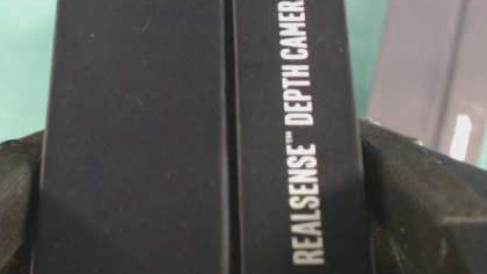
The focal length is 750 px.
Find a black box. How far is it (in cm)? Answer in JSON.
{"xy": [285, 136], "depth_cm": 13.0}
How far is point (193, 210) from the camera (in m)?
0.123
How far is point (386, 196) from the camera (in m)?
0.125
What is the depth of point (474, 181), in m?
0.116
